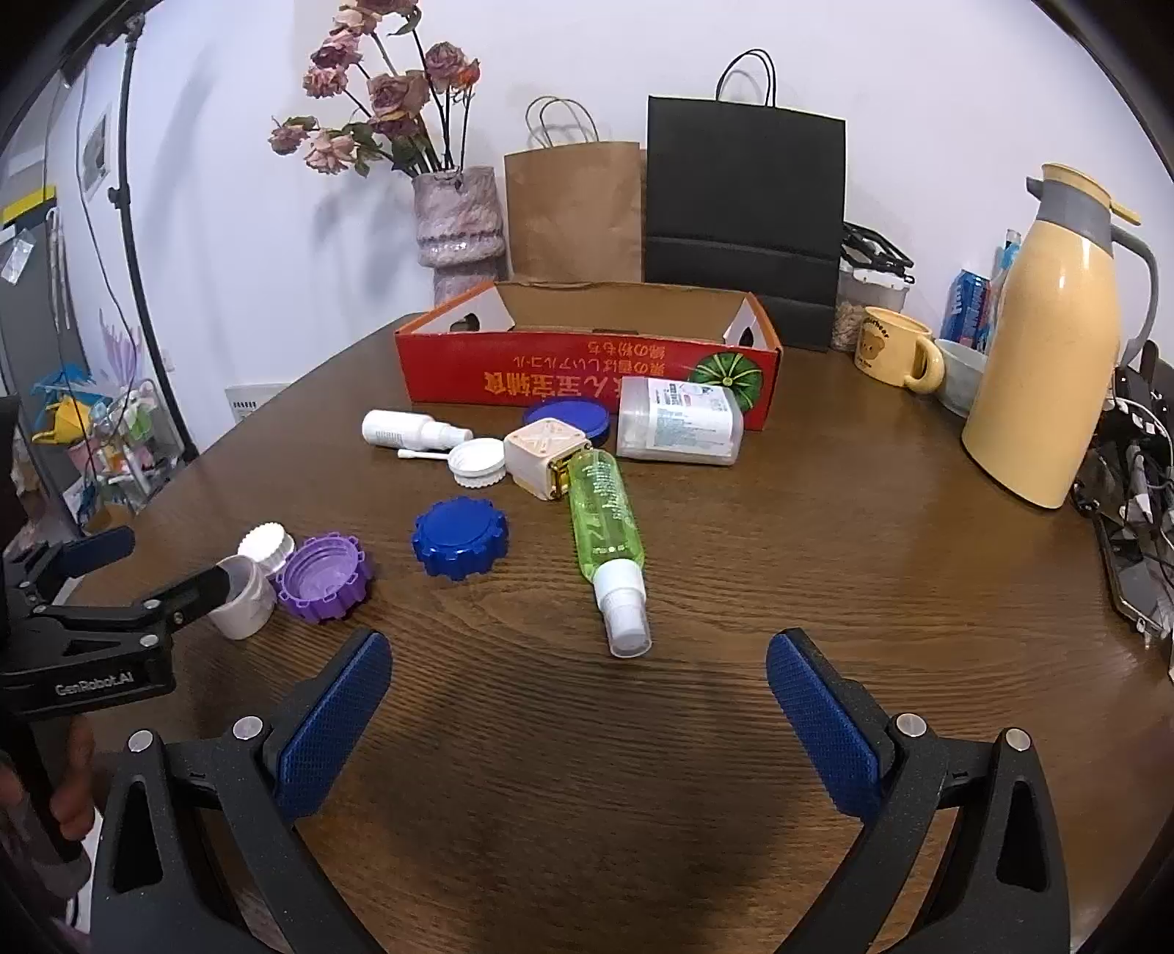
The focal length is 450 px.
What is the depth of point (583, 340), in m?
0.326
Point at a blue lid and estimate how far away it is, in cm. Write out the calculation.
Location: (462, 534)
Edges: (415, 552), (506, 523)
Size in the image = sqrt((506 - 415)^2 + (552 - 523)^2) = 96 px
Actual size ≈ 5.3 cm
Distance = focal length * actual size / size in the image = 450 * 5.3 / 96 = 24.8 cm
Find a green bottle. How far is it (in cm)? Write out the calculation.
Location: (609, 544)
Edges: (578, 561), (642, 545)
Size in the image = sqrt((642 - 578)^2 + (561 - 545)^2) = 66 px
Actual size ≈ 3.2 cm
Distance = focal length * actual size / size in the image = 450 * 3.2 / 66 = 21.8 cm
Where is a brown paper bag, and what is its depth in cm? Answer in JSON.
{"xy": [572, 200], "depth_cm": 52.5}
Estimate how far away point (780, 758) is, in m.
0.144
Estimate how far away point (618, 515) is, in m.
0.220
